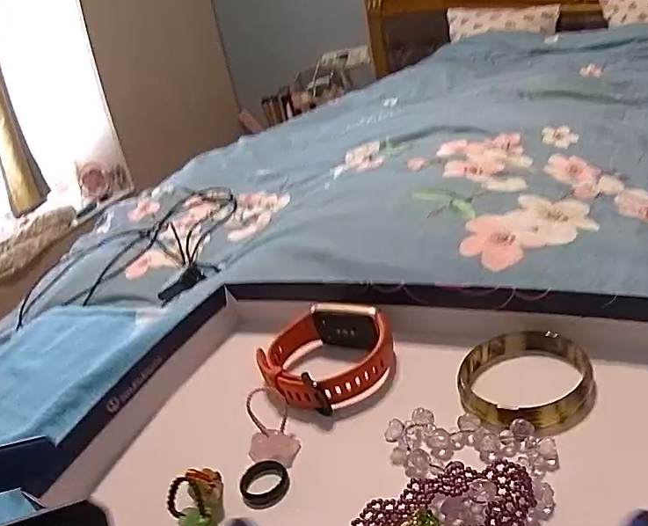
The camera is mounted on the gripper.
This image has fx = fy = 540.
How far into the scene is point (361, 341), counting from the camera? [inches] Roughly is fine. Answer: 11 inches
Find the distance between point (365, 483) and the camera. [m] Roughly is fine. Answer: 0.20 metres
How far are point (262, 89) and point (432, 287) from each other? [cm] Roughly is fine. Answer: 280 centimetres
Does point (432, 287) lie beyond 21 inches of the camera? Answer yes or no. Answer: No
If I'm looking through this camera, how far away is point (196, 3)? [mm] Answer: 2664 millimetres
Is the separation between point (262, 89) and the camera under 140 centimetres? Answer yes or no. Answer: No
